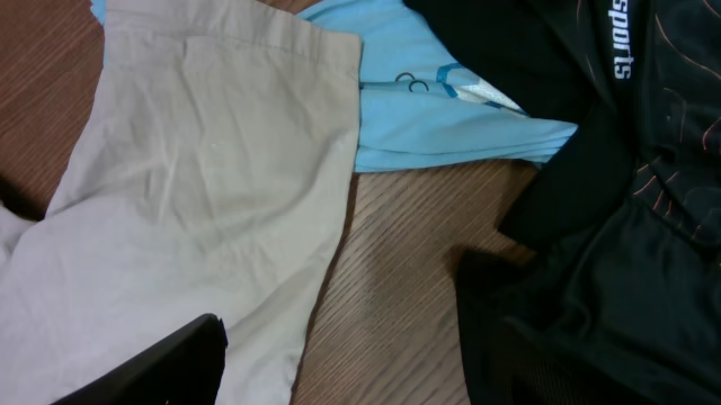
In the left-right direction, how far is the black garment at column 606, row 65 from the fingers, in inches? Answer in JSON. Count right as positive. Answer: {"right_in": 6.0}
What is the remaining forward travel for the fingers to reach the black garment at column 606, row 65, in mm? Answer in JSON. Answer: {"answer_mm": 166}
